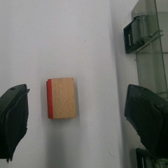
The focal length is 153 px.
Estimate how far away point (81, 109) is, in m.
0.148
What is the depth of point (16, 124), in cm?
7.5
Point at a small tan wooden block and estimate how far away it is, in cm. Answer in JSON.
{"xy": [62, 97], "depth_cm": 13.5}
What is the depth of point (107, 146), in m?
0.144
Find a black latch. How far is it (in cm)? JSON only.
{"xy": [135, 33], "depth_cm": 13.6}
